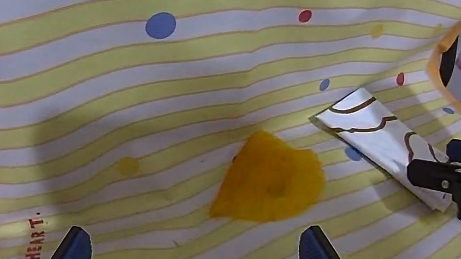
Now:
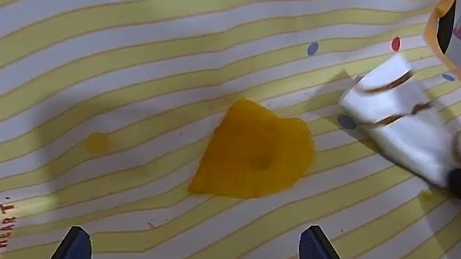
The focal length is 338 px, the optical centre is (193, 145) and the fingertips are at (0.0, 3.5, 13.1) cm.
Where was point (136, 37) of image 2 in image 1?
[171, 73]
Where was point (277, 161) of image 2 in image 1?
[291, 188]
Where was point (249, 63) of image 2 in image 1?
[268, 97]
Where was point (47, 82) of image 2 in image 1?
[86, 110]
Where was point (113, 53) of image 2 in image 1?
[149, 86]
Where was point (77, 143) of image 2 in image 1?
[108, 166]
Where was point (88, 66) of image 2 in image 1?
[126, 97]
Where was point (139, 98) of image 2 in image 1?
[168, 126]
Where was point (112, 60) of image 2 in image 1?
[148, 92]
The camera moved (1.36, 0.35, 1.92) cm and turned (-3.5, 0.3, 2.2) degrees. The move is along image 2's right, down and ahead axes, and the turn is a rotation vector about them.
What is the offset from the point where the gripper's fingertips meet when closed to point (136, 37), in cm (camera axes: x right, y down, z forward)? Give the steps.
Same point in image 1: (171, 73)
Lens distortion: too large to triangulate
Depth by eye ≈ 15.6 cm
Right of the camera ≈ -2.8 cm
Down from the camera ≈ -5.2 cm
From the fingertips = (right, down, depth) − fingertips = (-2.8, -5.2, 15.6) − (0.0, 3.5, 13.1) = (-2.8, -8.7, 2.5) cm
Between the fingers? no
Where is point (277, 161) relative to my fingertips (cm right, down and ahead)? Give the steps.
Same point in image 1: (291, 188)
Lens distortion: too large to triangulate
Depth by eye ≈ 18.7 cm
Right of the camera ≈ 4.8 cm
Down from the camera ≈ 0.9 cm
From the fingertips = (right, down, depth) − fingertips = (4.8, 0.9, 18.7) − (0.0, 3.5, 13.1) = (4.8, -2.6, 5.6) cm
Between the fingers? no
